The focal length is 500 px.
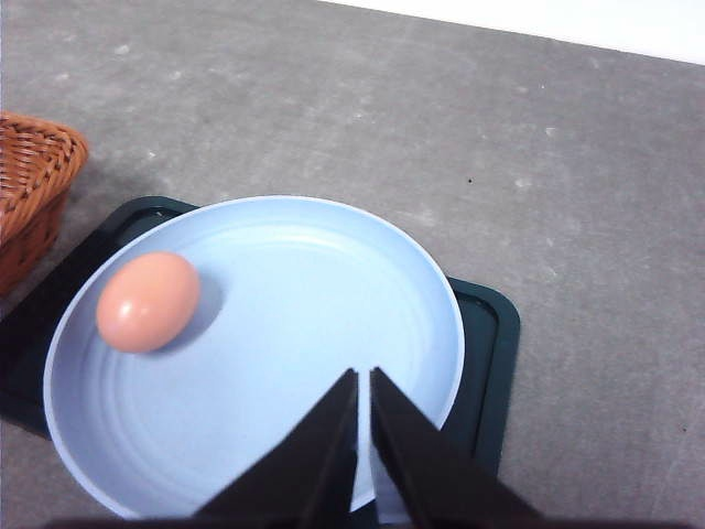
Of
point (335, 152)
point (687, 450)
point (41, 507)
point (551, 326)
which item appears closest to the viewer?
point (41, 507)

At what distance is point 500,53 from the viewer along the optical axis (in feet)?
1.765

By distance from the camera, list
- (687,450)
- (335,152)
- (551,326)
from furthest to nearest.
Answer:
1. (335,152)
2. (551,326)
3. (687,450)

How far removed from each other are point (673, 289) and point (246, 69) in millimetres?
409

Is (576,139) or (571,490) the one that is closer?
(571,490)

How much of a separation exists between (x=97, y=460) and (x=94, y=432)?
0.67 inches

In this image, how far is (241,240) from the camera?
30.9cm

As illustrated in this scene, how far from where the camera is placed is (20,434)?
23.6 centimetres

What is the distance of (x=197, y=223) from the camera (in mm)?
303

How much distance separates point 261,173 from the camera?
0.380 meters

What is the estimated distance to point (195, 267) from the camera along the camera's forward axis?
0.297 meters

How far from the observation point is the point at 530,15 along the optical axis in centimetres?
56.0

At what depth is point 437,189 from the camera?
0.377 m

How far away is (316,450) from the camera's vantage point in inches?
3.25

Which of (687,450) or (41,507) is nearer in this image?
(41,507)

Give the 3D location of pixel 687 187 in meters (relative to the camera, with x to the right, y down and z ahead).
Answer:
(0.255, -0.059, 0.392)

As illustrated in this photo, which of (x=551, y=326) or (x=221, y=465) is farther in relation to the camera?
(x=551, y=326)

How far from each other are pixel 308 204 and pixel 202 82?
9.29 inches

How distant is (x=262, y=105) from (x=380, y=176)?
14.1cm

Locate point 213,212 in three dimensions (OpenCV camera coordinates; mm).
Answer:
(-91, -31, 305)

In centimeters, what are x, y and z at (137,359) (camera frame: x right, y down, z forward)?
(-11.5, 4.9, 25.6)

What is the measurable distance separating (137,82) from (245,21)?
0.164m

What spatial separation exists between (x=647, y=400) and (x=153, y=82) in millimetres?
463
